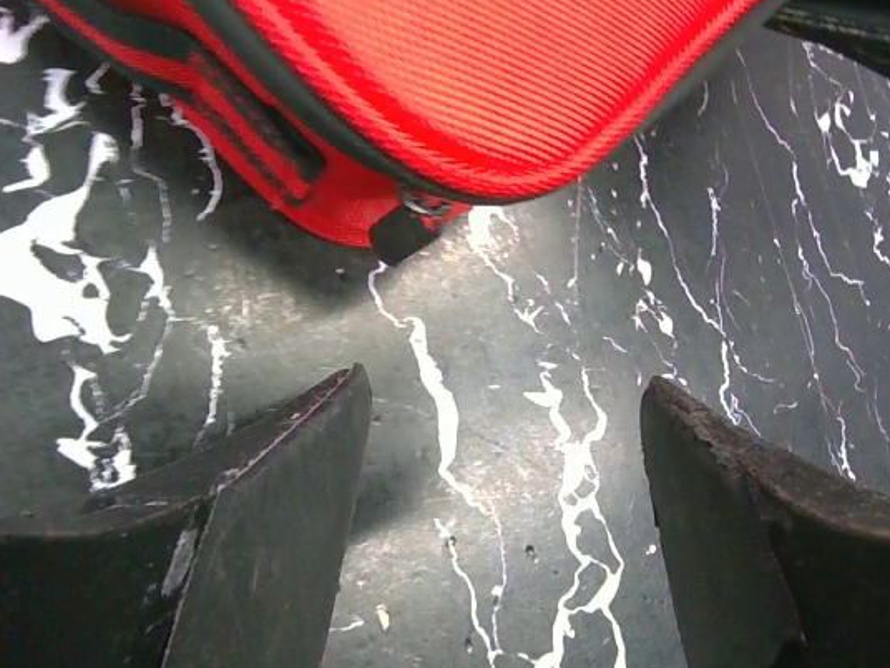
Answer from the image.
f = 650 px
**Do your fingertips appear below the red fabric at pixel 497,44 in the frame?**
yes

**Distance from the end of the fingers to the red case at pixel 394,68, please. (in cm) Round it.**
about 7 cm

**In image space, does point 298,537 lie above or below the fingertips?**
below

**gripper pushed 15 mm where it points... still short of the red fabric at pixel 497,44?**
yes

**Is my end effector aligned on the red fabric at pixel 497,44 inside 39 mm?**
no

